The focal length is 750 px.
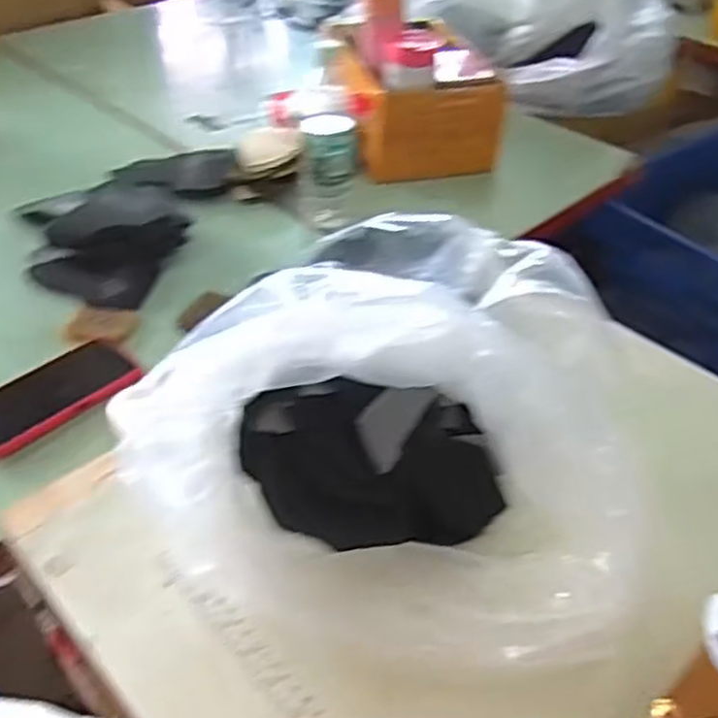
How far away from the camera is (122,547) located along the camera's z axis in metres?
0.532

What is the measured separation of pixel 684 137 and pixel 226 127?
97.0cm

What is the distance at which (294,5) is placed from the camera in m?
1.818

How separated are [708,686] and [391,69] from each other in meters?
0.847

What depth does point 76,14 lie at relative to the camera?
1703 millimetres

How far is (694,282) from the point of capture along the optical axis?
1.266 m

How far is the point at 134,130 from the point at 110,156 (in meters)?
0.080

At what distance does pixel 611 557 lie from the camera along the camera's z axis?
44.9 centimetres

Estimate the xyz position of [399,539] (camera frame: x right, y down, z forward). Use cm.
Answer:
(2.6, 11.8, 49.1)

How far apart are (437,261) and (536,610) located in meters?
0.268

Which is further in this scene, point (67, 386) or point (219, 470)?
point (67, 386)

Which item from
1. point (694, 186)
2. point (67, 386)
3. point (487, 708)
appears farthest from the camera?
point (694, 186)

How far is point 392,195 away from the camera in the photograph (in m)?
1.135

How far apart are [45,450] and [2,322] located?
8.84 inches

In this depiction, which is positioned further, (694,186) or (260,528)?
(694,186)

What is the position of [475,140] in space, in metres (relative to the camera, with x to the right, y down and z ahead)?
(0.168, -0.315, 1.075)

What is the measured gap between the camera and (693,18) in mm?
1825

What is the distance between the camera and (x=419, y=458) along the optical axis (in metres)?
0.535

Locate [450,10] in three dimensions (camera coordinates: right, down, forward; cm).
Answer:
(17.8, -67.7, 144.7)

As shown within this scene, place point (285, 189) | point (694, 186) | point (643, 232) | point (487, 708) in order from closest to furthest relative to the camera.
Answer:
1. point (487, 708)
2. point (285, 189)
3. point (643, 232)
4. point (694, 186)

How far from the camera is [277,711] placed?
45.7cm

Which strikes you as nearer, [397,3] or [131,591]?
[131,591]

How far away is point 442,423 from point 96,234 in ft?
1.786
